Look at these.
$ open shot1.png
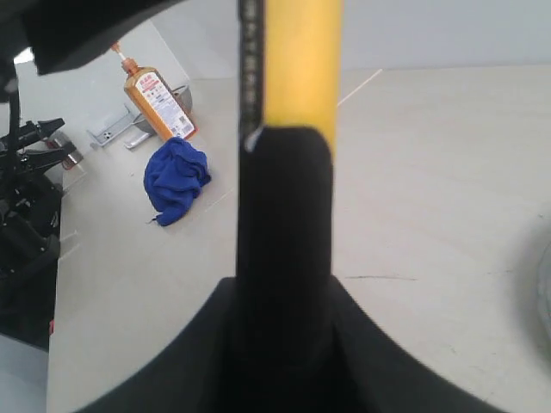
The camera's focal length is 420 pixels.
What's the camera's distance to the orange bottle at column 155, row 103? 109.9 cm.
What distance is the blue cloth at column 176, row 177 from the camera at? 76.8 cm.
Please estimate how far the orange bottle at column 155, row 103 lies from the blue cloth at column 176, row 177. 40.7 cm.
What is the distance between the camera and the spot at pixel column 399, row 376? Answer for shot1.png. 6.6 cm.
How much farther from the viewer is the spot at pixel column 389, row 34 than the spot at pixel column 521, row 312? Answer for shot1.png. 42.3 cm.
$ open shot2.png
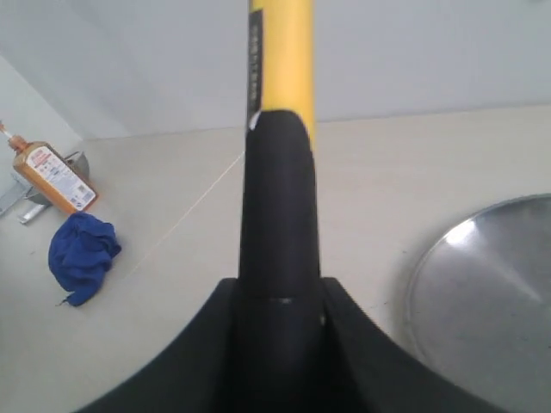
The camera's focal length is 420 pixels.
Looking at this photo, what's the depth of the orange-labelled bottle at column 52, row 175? 107.7 cm.
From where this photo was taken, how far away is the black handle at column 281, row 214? 9.5 cm.
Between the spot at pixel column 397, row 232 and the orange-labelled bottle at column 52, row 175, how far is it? 92.7 cm.
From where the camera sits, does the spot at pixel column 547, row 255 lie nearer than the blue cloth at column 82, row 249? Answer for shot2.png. Yes.
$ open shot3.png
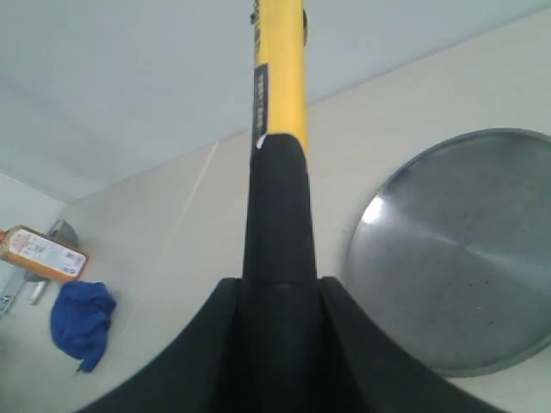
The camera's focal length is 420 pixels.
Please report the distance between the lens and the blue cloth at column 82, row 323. 78.4 cm.
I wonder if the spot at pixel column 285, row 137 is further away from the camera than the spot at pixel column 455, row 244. No.
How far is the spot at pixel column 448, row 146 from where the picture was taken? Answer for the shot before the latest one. 52.9 cm.
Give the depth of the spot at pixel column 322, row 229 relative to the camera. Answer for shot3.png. 48.6 cm.
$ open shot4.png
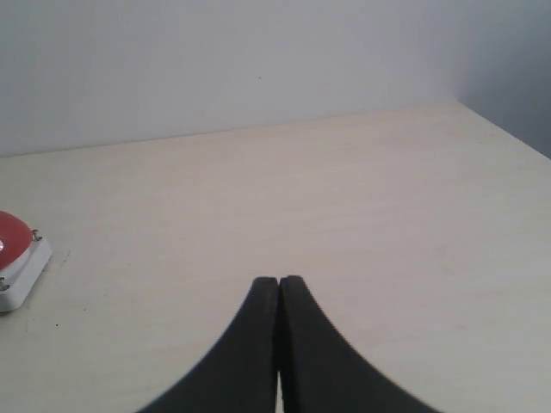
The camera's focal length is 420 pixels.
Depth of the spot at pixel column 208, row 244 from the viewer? 43.4 cm.
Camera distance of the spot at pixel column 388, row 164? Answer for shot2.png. 56.3 cm.
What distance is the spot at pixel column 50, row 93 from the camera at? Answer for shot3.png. 96.9 cm.
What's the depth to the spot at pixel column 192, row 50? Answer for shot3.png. 66.8 cm.
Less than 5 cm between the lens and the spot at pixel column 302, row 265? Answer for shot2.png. No.
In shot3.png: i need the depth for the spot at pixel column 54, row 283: 129.9 cm.
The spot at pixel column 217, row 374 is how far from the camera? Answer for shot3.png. 6.8 cm.
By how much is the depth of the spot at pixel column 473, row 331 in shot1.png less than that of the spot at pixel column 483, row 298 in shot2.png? 5.1 cm.
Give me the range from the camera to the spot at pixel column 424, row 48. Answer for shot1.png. 67.4 cm.
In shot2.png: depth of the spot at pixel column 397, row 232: 46.4 cm.
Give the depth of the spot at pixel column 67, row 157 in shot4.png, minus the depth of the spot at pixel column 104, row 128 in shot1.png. -114.7 cm.
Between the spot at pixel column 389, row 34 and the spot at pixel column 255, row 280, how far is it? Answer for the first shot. 72.2 cm.
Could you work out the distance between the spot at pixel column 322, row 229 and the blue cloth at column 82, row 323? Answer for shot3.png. 54.2 cm.
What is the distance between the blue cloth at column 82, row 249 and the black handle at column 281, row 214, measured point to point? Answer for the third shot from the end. 76.7 cm.
